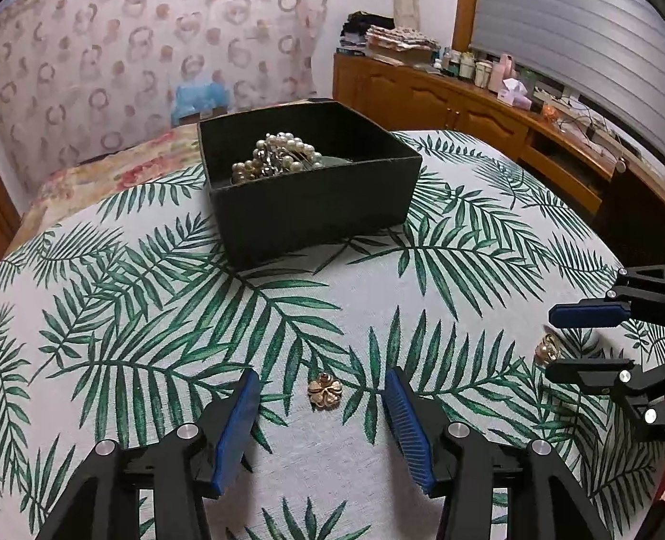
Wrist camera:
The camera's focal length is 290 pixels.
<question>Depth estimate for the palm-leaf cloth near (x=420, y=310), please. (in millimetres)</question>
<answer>161 mm.</answer>
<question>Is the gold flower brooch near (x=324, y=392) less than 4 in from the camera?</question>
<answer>No.</answer>
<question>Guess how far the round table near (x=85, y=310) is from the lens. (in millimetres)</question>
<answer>143 mm.</answer>
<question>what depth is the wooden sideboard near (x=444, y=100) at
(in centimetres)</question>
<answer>121.1 cm.</answer>
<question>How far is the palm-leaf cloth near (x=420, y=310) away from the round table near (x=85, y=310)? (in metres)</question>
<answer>0.214 m.</answer>
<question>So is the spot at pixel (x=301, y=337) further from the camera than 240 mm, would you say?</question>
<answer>No.</answer>
